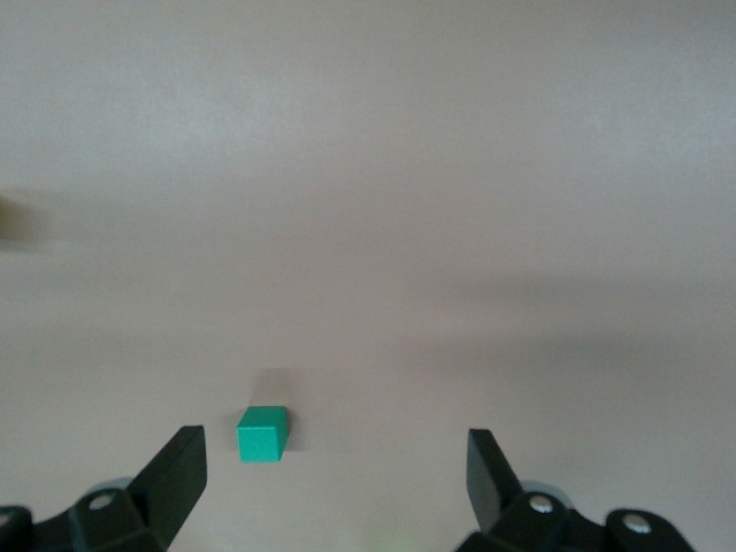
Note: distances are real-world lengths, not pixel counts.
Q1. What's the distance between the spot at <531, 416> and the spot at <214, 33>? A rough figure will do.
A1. 59 centimeters.

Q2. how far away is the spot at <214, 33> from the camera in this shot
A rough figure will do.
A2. 48 centimeters.

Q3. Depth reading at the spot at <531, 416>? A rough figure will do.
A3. 57 centimeters.

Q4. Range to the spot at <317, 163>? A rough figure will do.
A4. 51 centimeters.

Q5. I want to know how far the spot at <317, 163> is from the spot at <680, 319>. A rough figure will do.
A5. 48 centimeters.

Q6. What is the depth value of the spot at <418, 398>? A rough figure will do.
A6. 57 centimeters.

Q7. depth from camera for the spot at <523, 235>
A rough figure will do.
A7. 52 centimeters.

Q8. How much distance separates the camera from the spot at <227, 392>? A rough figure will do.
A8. 57 centimeters.

